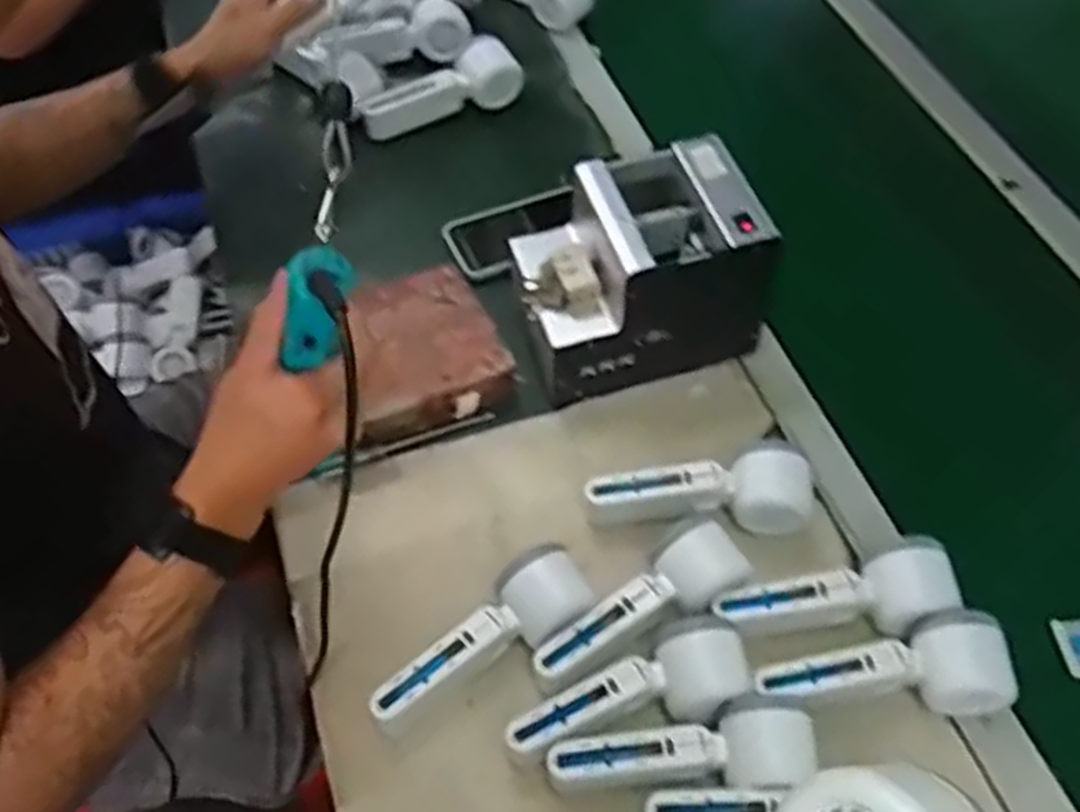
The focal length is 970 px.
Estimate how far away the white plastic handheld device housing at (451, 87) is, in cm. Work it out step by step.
Edges: (371, 140), (514, 58)
Real span ≈ 17.1 cm
Apparent span = √((514 - 371)² + (140 - 58)²) = 165 px
Depth = focal length × real span / apparent span = 970 × 17.1 / 165 = 100.5 cm
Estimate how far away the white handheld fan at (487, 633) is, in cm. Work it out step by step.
Edges: (370, 713), (577, 566)
Real span ≈ 17.5 cm
Apparent span = √((577 - 370)² + (713 - 566)²) = 254 px
Depth = focal length × real span / apparent span = 970 × 17.5 / 254 = 66.8 cm
